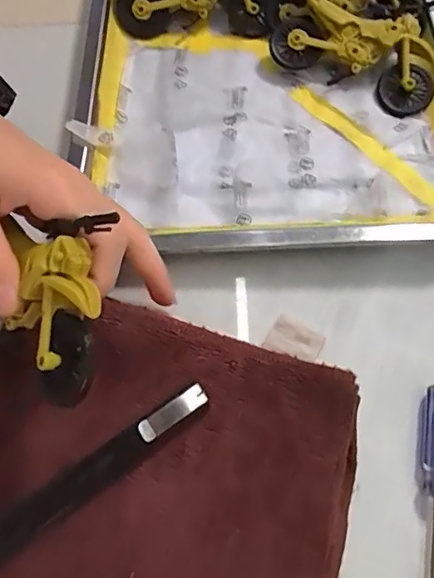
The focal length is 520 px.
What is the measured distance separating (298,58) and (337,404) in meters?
0.235

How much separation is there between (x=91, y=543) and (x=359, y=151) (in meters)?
0.268

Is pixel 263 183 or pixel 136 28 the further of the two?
pixel 136 28

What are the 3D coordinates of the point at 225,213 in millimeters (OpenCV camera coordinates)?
(6, -48, 322)

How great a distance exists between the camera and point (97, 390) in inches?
10.80

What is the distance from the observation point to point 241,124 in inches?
13.65

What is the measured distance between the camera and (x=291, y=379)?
0.272m

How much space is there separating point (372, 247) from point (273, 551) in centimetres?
16.3

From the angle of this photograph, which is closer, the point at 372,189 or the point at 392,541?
the point at 392,541

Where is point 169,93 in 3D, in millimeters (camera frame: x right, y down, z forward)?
(-34, -140, 359)

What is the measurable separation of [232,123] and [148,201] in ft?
0.271

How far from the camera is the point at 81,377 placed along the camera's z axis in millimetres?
232

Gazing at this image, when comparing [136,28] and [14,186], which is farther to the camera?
[136,28]

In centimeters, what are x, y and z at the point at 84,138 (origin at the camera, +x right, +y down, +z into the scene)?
(-8.4, -9.6, 32.7)

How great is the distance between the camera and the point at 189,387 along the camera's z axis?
274 millimetres

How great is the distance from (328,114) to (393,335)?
0.513 feet

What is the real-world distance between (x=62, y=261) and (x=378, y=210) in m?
0.190

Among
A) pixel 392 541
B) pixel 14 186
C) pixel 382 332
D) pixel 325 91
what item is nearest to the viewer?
pixel 14 186

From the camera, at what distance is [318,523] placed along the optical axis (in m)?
0.248

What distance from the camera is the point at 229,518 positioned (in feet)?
0.844

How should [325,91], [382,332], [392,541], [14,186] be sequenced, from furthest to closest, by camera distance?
[325,91] → [382,332] → [392,541] → [14,186]

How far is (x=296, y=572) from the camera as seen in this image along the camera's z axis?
243 mm

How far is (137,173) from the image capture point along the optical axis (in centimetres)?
32.8
